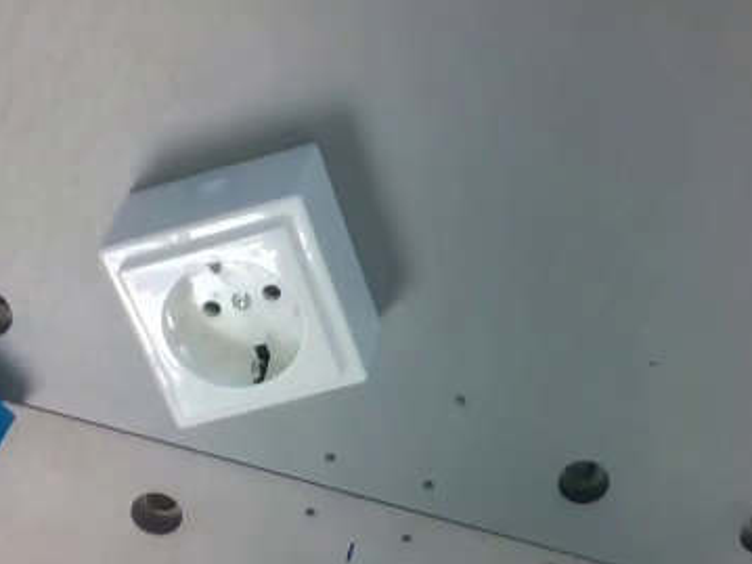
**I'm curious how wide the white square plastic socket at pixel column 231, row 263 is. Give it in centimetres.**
About 7.0 centimetres, judging by the image.

